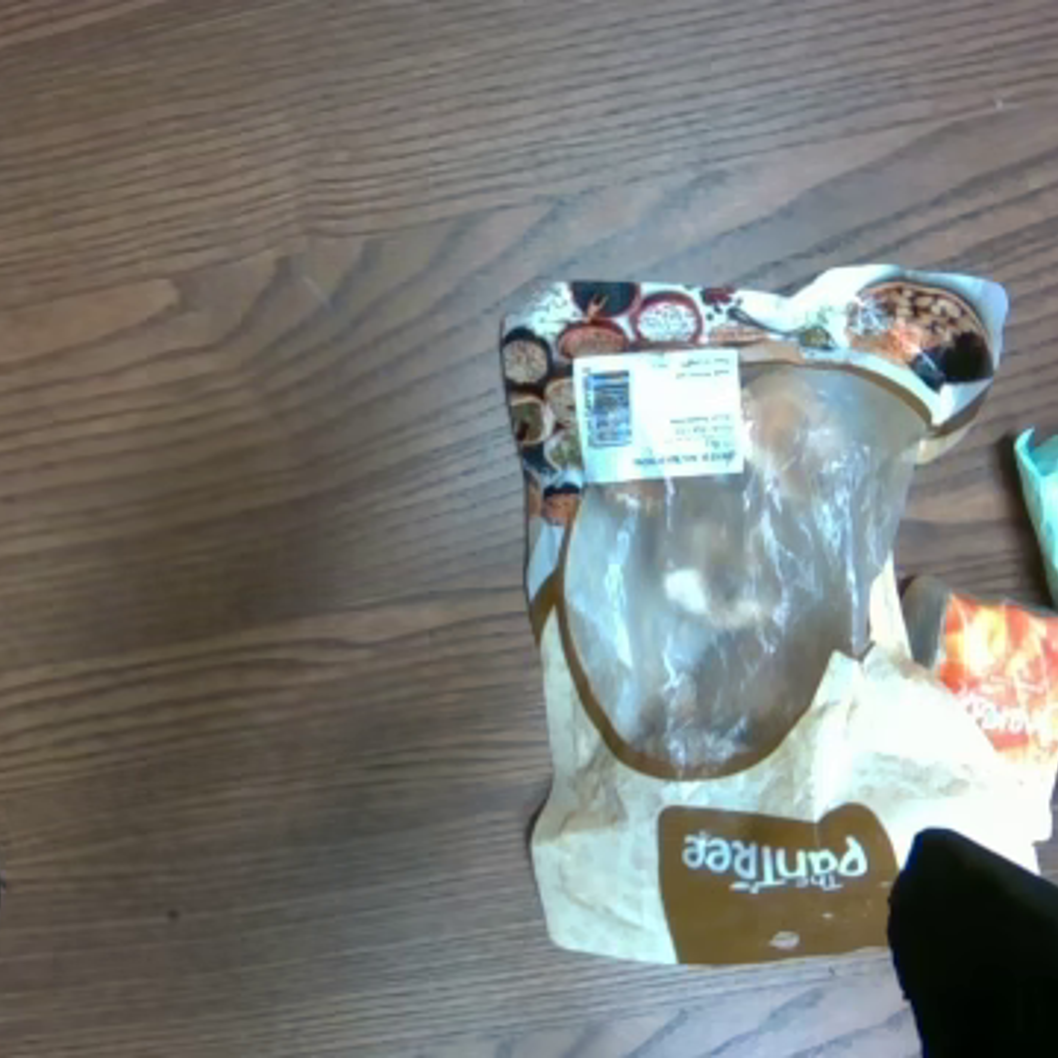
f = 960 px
How far should the jaws open to grab the white label located at (x=659, y=398)? Answer: Something like 4.6 centimeters.
